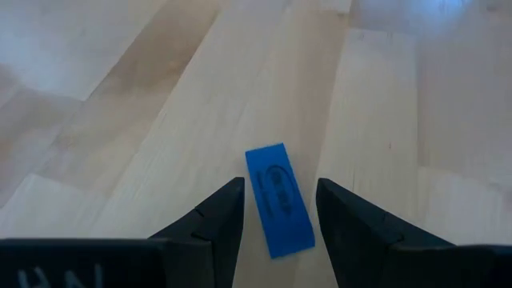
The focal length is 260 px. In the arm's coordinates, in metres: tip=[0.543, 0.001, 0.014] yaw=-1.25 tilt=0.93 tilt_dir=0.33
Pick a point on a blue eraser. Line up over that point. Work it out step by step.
Blue eraser: at (278, 199)
Going straight down, the gripper lands at: (280, 201)
Offset right in the picture ≈ -0.001 m
Offset up in the picture ≈ 0.000 m
Picture right, in the arm's axes = (cos(yaw), sin(yaw)) = (cos(-1.25), sin(-1.25)) = (0.315, -0.949)
Picture up, in the arm's axes = (-sin(yaw), cos(yaw)) = (0.949, 0.315)
Move = offset right × picture right + offset up × picture up = -0.001 × (0.315, -0.949) + 0.000 × (0.949, 0.315) = (0.000, 0.001) m
Target = tip + move = (0.543, 0.001) + (0.000, 0.001) = (0.543, 0.002) m
Distance to move = √(0.000² + 0.001²) = 0.001 m
Lined up already (within 0.02 m)? 0.001 < 0.02, so yes
